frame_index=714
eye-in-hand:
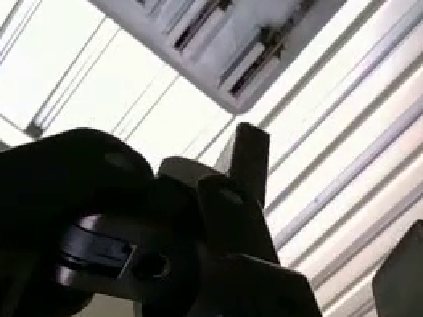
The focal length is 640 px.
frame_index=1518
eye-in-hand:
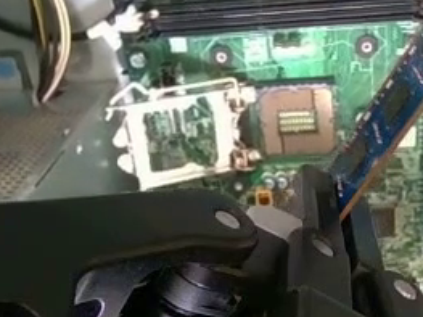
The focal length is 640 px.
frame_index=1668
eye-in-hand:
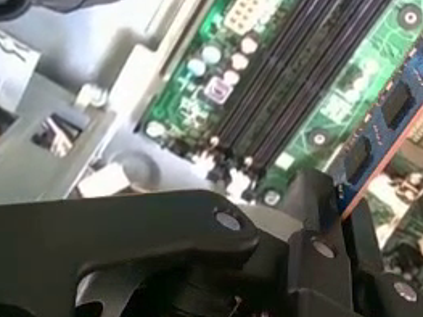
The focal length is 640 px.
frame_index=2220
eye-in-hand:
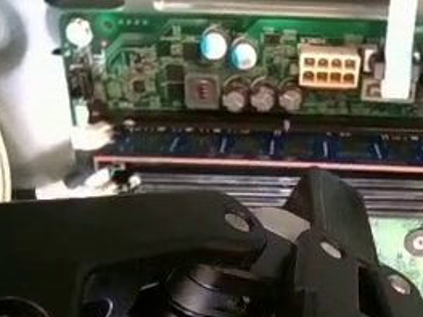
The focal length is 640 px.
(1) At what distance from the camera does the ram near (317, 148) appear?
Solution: Estimated at 19.3 cm.
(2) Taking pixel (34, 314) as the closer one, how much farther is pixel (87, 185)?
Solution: Pixel (87, 185) sits 14.7 cm further back.
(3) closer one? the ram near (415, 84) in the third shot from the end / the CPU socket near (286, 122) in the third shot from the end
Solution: The ram, by the look of it.
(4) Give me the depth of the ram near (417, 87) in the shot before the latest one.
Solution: That's 13.4 cm.
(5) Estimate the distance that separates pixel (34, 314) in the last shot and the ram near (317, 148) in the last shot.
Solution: Approximately 13.2 cm.
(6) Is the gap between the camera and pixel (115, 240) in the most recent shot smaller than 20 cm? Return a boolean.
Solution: true
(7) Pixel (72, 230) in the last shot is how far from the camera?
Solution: Maybe 9.1 cm.
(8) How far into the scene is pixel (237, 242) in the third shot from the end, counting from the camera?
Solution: Its depth is about 11.0 cm.
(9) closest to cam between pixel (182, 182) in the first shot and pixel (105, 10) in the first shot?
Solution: Pretty sure it's pixel (182, 182) in the first shot.
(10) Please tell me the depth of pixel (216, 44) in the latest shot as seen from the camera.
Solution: I'd estimate 20.3 cm.
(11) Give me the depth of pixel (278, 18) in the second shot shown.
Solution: It's 32.3 cm away.
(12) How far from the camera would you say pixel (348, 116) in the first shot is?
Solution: It's roughly 36.4 cm from the lens.
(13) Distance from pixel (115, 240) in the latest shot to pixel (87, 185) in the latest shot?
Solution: I get 13.1 cm.
